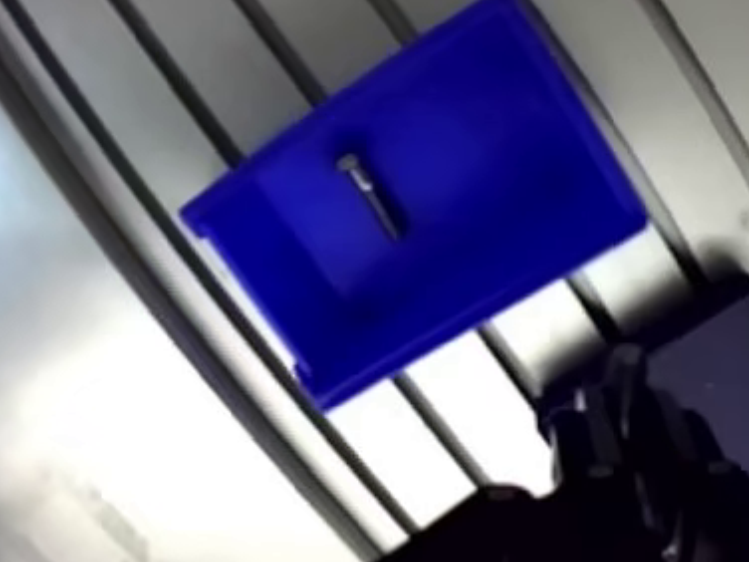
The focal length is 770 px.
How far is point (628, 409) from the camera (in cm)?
16.6
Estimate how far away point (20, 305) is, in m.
0.35
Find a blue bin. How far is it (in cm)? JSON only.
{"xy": [465, 128], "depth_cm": 33.3}
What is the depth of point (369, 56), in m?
0.32
